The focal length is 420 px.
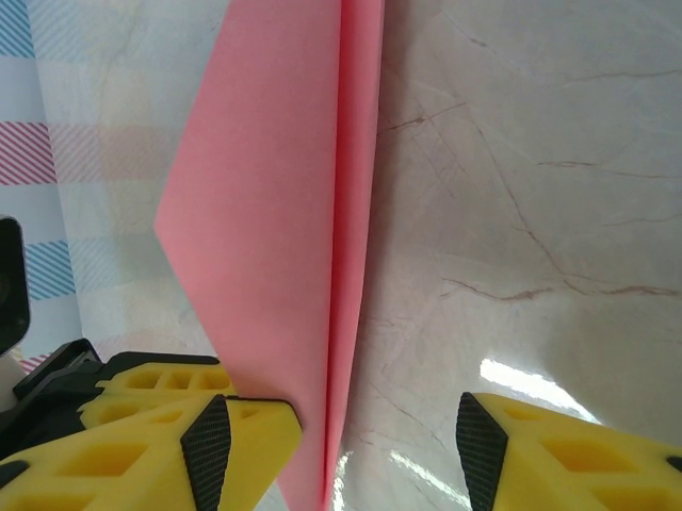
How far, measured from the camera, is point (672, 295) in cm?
7.8

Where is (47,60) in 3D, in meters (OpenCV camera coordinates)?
(-0.340, -0.232, 0.488)

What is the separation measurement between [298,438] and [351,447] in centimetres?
3.5

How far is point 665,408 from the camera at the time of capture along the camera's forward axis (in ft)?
0.270

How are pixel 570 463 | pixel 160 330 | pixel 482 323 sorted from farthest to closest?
1. pixel 160 330
2. pixel 482 323
3. pixel 570 463

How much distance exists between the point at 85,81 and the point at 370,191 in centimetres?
36.9

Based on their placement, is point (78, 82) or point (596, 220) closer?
point (596, 220)

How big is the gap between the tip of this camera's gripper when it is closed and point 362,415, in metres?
0.067

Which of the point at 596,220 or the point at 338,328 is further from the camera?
the point at 338,328

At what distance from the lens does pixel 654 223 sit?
79 millimetres

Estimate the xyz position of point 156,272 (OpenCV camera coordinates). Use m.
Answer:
(-0.134, 0.011, 0.310)

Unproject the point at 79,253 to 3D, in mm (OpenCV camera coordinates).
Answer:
(-334, -4, 541)

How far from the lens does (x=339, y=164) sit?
13.3cm

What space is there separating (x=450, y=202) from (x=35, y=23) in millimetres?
618

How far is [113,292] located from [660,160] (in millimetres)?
458

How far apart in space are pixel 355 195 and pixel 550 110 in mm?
58

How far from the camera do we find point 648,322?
82 mm

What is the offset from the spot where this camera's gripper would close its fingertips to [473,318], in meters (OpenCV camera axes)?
(0.036, -0.018, 0.020)

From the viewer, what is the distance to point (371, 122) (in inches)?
4.77

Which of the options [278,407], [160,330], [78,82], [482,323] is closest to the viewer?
[482,323]

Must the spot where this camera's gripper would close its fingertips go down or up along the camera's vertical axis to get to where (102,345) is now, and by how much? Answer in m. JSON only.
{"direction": "down", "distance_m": 0.076}

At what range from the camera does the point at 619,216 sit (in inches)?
3.26

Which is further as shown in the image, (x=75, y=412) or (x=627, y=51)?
(x=75, y=412)

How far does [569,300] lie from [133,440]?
92 millimetres

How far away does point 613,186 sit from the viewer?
0.272 ft

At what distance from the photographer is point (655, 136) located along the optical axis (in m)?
0.076

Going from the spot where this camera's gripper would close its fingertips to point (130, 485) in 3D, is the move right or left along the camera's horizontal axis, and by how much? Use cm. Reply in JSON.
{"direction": "left", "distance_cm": 3.0}
